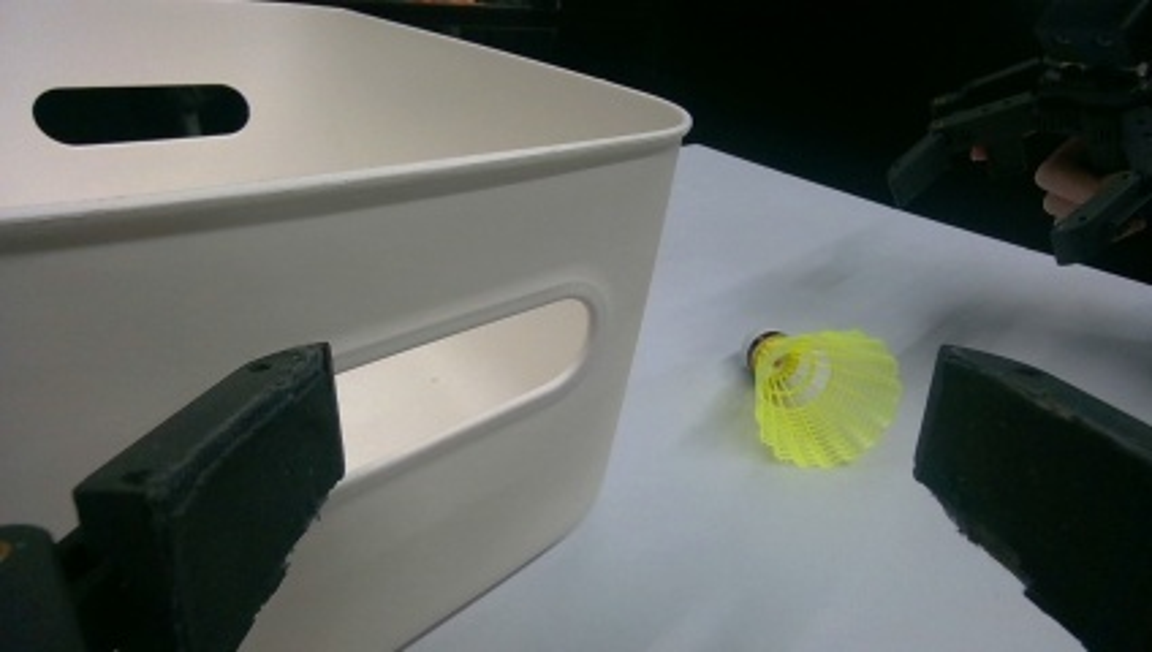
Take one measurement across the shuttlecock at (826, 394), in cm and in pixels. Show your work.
Physical span ≈ 6.6 cm
Edge pixels: (823, 333), (830, 468)
Apparent span = √((830 − 823)² + (468 − 333)²) = 135 px
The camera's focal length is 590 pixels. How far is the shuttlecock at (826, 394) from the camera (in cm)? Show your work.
Distance = focal length × physical span ÷ apparent span = 590 × 6.6 ÷ 135 = 28.8 cm
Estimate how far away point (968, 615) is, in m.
0.206
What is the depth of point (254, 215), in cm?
8.8
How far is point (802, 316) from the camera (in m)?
0.381
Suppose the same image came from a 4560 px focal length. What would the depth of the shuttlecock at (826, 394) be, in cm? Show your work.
Distance = focal length × physical span ÷ apparent span = 4560 × 6.6 ÷ 135 = 222.9 cm
